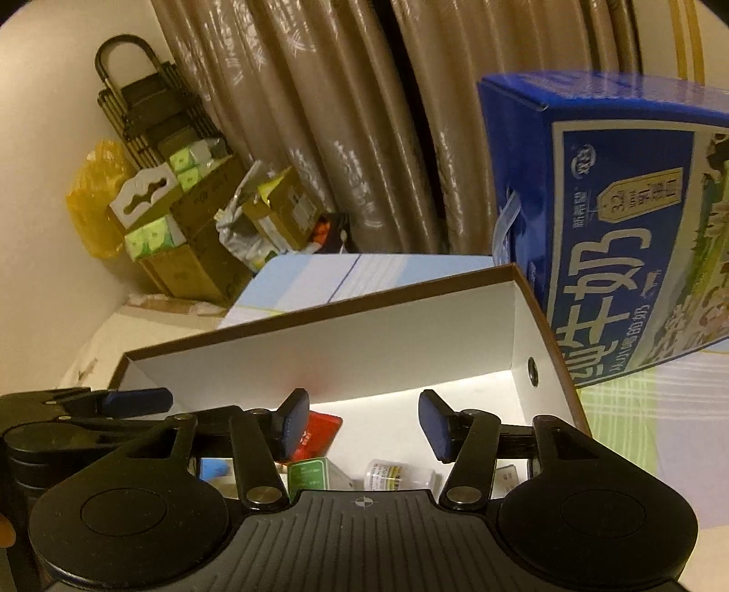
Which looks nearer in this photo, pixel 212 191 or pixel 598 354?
pixel 598 354

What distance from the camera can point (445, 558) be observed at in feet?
0.137

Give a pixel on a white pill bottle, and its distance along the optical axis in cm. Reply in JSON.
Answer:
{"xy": [398, 476], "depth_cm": 22.2}

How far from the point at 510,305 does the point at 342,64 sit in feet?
3.959

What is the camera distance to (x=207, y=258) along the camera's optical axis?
0.970 metres

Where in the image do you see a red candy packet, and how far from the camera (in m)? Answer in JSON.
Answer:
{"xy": [318, 434], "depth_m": 0.276}

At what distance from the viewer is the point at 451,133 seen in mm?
1060

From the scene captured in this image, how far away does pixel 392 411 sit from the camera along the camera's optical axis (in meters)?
0.284

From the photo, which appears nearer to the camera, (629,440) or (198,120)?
(629,440)

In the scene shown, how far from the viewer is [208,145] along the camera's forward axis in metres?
1.074

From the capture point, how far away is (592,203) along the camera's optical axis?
0.125 m

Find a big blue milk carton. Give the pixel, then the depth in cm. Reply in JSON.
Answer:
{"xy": [614, 227], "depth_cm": 13.2}

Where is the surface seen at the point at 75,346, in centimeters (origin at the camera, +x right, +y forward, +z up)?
(-131.9, 114.2, -14.4)

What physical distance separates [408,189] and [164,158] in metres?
1.141

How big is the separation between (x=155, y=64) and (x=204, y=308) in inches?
55.30

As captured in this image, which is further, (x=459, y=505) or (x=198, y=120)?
(x=198, y=120)

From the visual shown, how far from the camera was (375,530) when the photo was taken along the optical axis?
0.160 feet

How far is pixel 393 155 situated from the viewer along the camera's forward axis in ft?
3.995

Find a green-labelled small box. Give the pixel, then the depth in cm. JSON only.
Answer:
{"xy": [310, 474], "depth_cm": 20.6}

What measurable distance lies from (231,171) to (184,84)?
2.952 feet

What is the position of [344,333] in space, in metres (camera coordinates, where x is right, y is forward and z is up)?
(-0.014, 0.237, -0.013)
